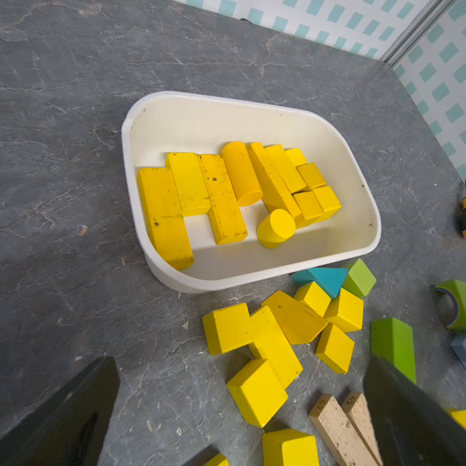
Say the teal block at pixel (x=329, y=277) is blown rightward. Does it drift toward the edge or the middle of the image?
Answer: The edge
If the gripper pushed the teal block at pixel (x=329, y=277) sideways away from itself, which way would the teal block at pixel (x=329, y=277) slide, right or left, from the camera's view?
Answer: Right
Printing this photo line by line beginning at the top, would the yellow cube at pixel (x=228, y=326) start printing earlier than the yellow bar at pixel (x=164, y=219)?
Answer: No
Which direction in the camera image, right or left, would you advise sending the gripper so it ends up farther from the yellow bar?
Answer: Right
